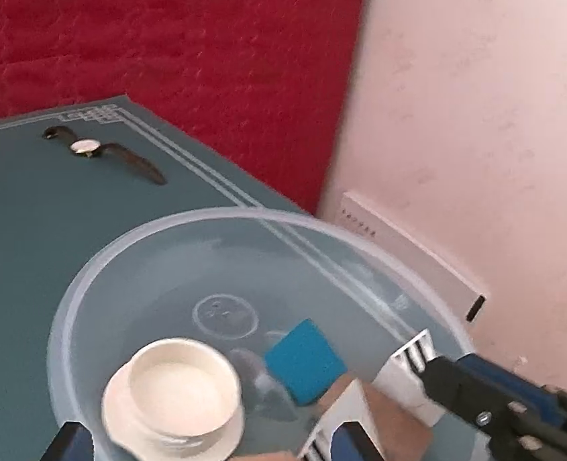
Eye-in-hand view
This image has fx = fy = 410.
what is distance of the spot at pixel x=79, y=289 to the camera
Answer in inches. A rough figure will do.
7 in.
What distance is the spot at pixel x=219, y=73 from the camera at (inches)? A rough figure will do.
26 in.
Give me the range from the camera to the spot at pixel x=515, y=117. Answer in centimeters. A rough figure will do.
65 cm.
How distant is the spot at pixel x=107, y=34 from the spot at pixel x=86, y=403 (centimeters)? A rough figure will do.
53 cm.
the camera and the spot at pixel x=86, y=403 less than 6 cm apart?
No.
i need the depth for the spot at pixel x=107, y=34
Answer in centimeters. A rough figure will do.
50 cm.
